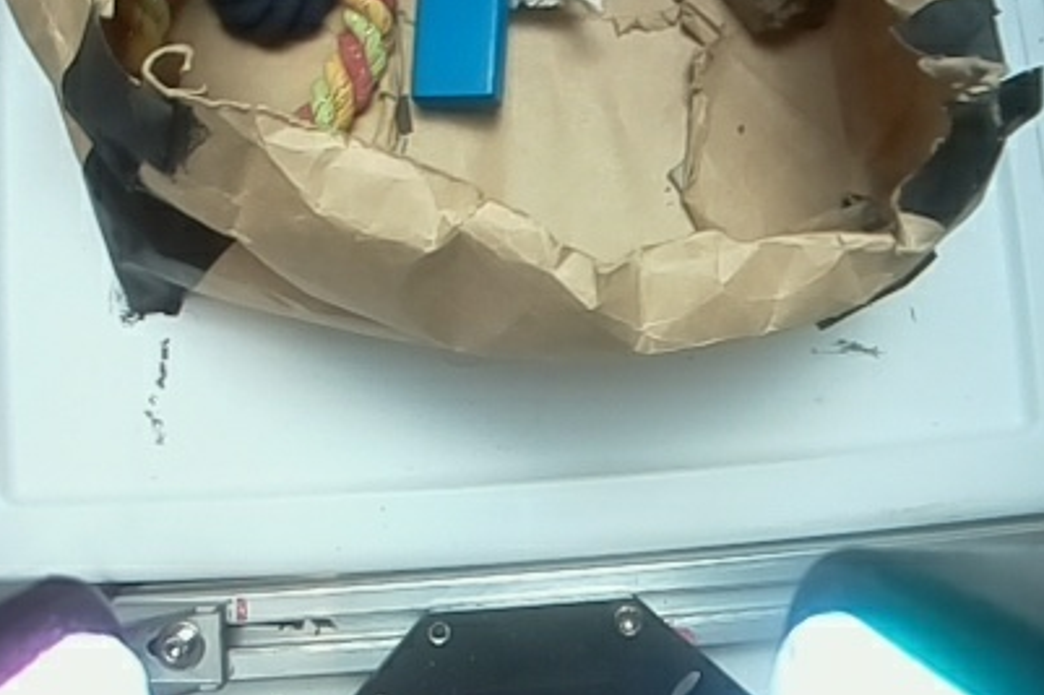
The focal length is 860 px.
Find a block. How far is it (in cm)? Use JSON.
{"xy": [459, 14], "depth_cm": 29.0}
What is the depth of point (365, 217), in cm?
19.4
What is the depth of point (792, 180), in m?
0.30
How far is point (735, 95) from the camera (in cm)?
30.3
